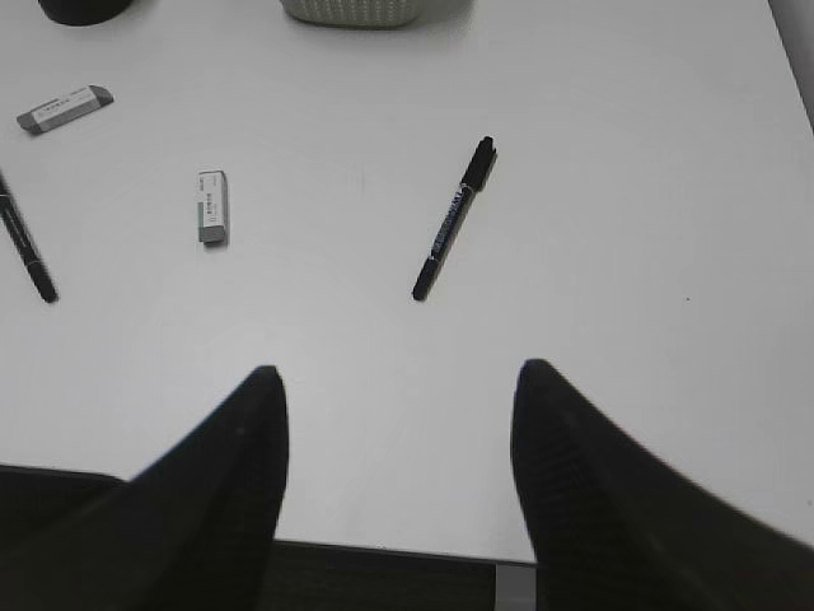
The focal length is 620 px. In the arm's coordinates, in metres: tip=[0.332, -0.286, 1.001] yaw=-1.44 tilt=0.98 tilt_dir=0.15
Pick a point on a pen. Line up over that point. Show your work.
Pen: pixel (473, 181)
Spot straight below the gripper: (412, 568)
Error right in the picture ≈ 0.046 m
Error up in the picture ≈ 0.233 m
Picture right, in the arm's axes = (cos(yaw), sin(yaw)) = (cos(-1.44), sin(-1.44)) = (0.130, -0.991)
Picture up, in the arm's axes = (-sin(yaw), cos(yaw)) = (0.991, 0.130)
Move = error right × picture right + error up × picture up = 0.046 × (0.130, -0.991) + 0.233 × (0.991, 0.130) = (0.237, -0.015) m
New position = tip + move = (0.332, -0.286) + (0.237, -0.015) = (0.569, -0.301) m
Length of the move = √(0.237² + (-0.015)²) = 0.237 m
Lined up before moving (within 0.02 m)? 0.237 ≥ 0.02, so no
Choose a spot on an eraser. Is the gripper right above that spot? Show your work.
Eraser: pixel (60, 111)
Spot straight below the gripper: (412, 568)
Error right in the picture ≈ -0.243 m
Error up in the picture ≈ 0.299 m
Picture right, in the arm's axes = (cos(yaw), sin(yaw)) = (cos(-1.44), sin(-1.44)) = (0.130, -0.991)
Picture up, in the arm's axes = (-sin(yaw), cos(yaw)) = (0.991, 0.130)
Move = error right × picture right + error up × picture up = -0.243 × (0.130, -0.991) + 0.299 × (0.991, 0.130) = (0.265, 0.280) m
New position = tip + move = (0.332, -0.286) + (0.265, 0.280) = (0.597, -0.006) m
Length of the move = √(0.265² + 0.280²) = 0.386 m
Lined up (within 0.02 m)? 0.386 ≥ 0.02, so no
